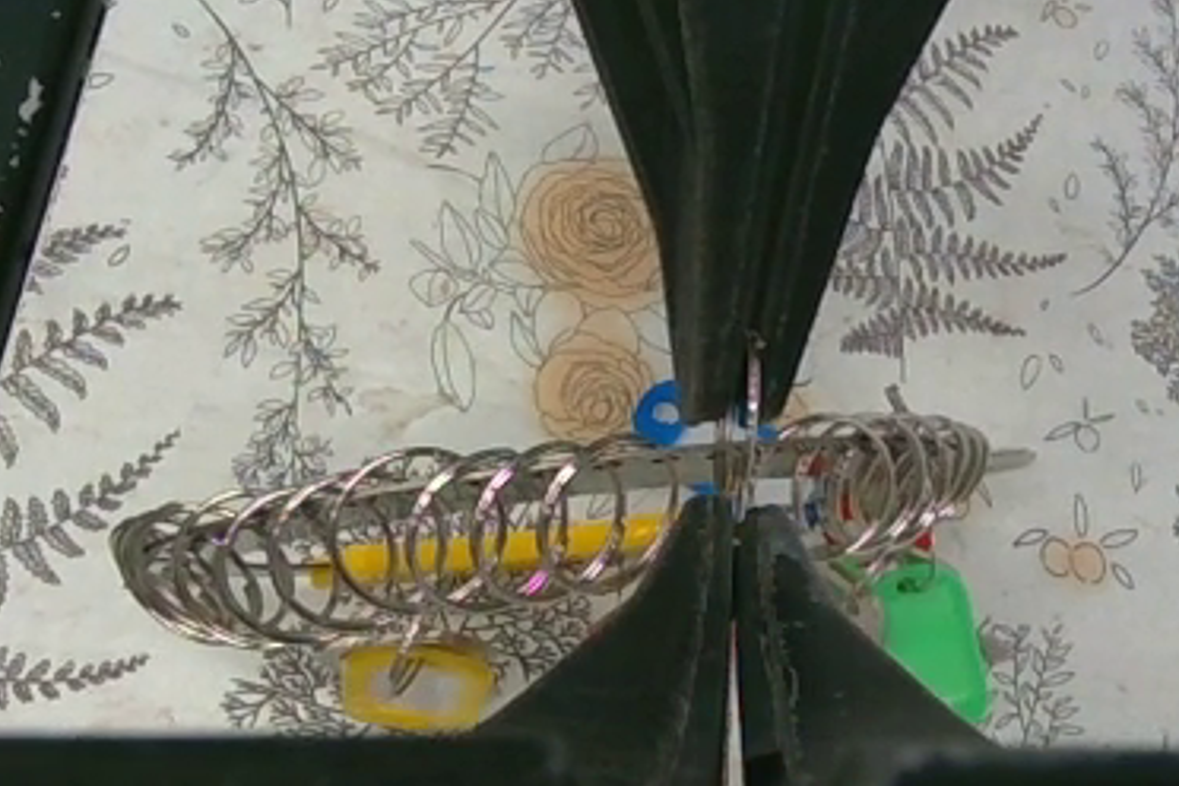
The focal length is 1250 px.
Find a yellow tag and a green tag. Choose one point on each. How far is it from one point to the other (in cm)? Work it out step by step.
Yellow tag: at (432, 686), depth ≈ 22.8 cm
Green tag: at (927, 603), depth ≈ 23.4 cm
Difference across the image ≈ 9.3 cm
Depth difference = 23.4 - 22.8 = 0.6 cm
Straight-line distance = √(difference across the image² + depth difference²) = √(9.3² + 0.6²) = 9.3 cm
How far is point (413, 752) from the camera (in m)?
0.034
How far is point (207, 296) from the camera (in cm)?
25.0
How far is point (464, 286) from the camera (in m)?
0.266
